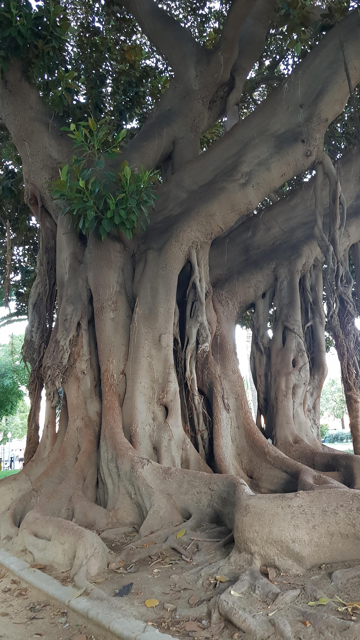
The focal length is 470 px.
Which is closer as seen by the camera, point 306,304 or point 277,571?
point 277,571

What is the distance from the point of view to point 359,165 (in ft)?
18.8

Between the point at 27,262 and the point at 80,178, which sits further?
the point at 27,262

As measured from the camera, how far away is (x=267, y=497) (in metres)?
2.97

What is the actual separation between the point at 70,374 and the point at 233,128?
3264mm

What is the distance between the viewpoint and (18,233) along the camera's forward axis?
7398 millimetres

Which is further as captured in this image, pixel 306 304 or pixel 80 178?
pixel 306 304

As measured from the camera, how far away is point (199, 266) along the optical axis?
5.46m

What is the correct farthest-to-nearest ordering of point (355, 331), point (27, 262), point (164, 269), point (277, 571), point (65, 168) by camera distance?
1. point (27, 262)
2. point (355, 331)
3. point (164, 269)
4. point (65, 168)
5. point (277, 571)

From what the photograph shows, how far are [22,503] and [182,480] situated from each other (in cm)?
164

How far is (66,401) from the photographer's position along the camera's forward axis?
519 centimetres

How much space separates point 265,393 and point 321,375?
2.73 ft

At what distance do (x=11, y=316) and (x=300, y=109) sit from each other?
8.10 meters

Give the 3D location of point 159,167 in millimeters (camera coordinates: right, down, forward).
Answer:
(-278, -2026, 6188)

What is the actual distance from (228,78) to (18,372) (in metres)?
12.0

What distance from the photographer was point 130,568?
3.09m

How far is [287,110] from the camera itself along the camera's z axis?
4.88m

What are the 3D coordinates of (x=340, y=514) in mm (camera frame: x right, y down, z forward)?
(976, 1181, 2822)

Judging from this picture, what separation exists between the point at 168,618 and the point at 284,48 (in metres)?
7.22

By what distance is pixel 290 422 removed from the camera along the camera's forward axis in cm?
586

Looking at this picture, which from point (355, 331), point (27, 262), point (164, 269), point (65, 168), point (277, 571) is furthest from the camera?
point (27, 262)

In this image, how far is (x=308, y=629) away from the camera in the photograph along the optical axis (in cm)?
204

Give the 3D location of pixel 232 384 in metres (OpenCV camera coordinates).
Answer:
(0.63, 0.77, 5.60)
